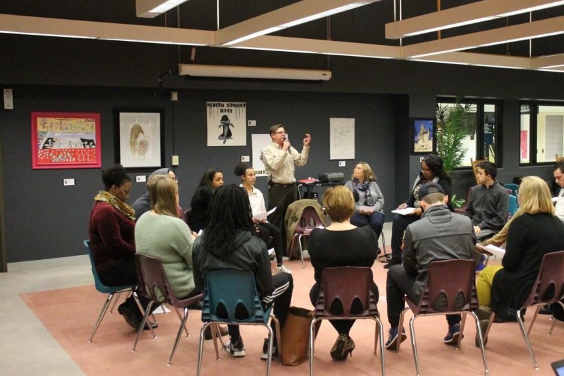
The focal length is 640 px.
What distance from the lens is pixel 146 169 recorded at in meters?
8.34

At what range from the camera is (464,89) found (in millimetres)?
10966

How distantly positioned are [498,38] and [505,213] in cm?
200

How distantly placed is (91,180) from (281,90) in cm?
293

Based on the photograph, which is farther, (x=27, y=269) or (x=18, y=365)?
(x=27, y=269)

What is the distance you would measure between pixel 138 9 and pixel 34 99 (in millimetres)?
2493

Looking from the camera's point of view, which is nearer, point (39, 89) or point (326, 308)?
point (326, 308)

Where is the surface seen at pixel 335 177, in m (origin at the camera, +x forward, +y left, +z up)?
(8.78, -0.73, 0.15)

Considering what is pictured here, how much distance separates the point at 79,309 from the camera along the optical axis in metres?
5.93

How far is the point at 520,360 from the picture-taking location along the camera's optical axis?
445cm

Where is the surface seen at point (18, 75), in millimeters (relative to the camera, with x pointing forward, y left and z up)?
(7287, 2977, 1273)

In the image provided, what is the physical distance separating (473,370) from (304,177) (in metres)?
5.57

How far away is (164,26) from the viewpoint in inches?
319

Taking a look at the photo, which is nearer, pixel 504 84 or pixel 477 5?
pixel 477 5

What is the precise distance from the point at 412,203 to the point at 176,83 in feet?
11.0

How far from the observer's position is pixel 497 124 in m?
11.9

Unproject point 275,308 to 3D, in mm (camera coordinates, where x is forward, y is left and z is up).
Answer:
(4423, 42, -833)

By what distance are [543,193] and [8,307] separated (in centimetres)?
477

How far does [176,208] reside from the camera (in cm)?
475

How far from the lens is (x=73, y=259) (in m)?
7.95

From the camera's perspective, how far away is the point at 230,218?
4022 mm

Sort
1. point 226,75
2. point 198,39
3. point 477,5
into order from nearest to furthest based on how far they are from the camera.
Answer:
point 477,5 → point 198,39 → point 226,75

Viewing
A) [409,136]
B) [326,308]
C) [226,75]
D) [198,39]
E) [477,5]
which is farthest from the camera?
[409,136]
